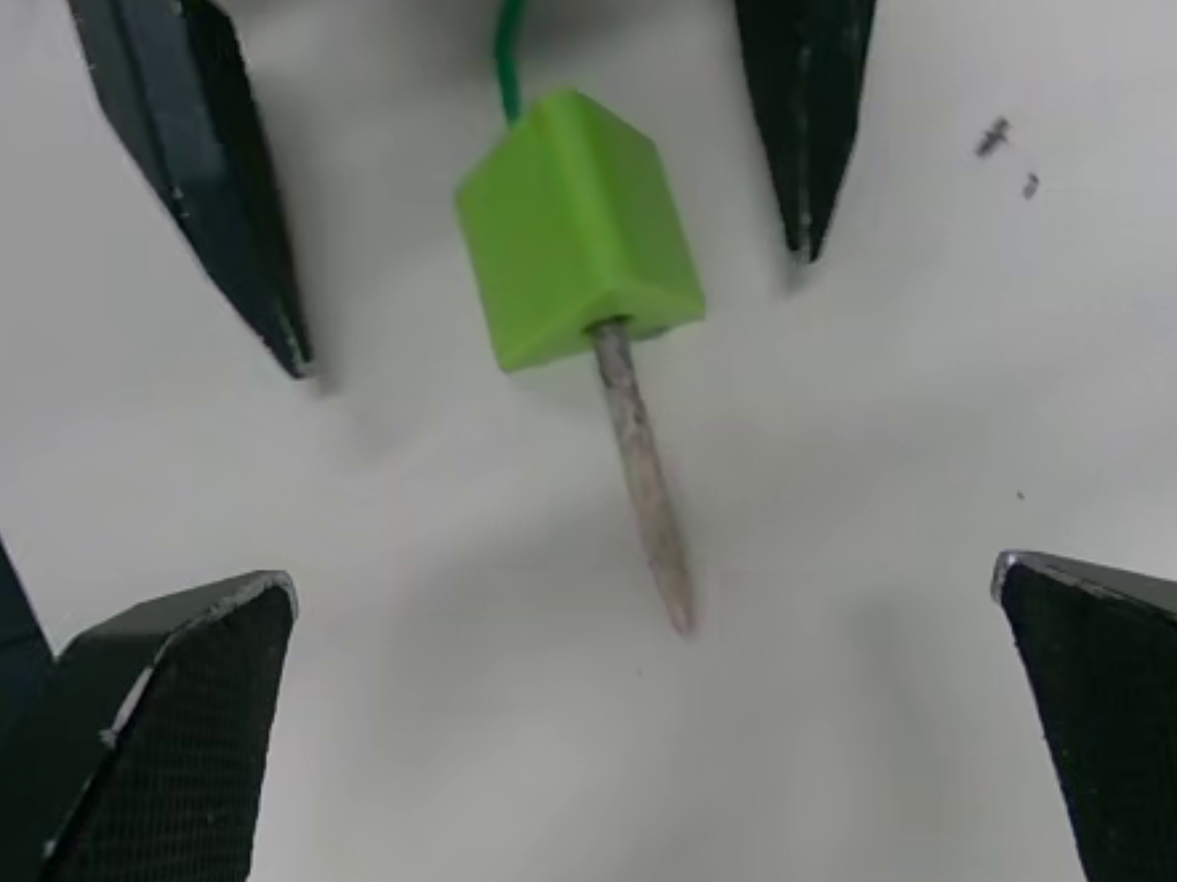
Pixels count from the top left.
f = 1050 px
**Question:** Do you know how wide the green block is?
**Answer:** Roughly 3.0 centimetres.

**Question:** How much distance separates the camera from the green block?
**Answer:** 13.6 centimetres.

